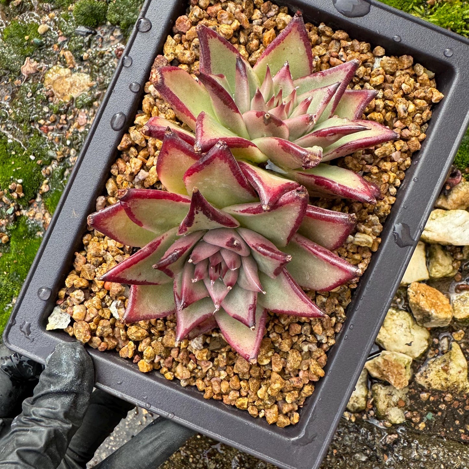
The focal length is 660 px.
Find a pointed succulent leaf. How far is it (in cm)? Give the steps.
Location: (336, 183)
Opposite edges: (288, 173), (381, 197)
Size in pixels = √((381 - 288)² + (197 - 173)²) = 96 px
True size ≈ 4.4 cm
Depth = focal length × true size / size in pixels = 660 × 4.4 / 96 = 30.3 cm
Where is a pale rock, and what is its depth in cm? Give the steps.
Location: (402, 334)
Opposite edges: (383, 321), (426, 349)
Size in pixels = √((426 - 383)² + (349 - 321)²) = 51 px
True size ≈ 3.3 cm
Depth = focal length × true size / size in pixels = 660 × 3.3 / 51 = 42.7 cm
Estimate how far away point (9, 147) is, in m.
0.43
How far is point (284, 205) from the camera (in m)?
0.28
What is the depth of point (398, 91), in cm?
33.8
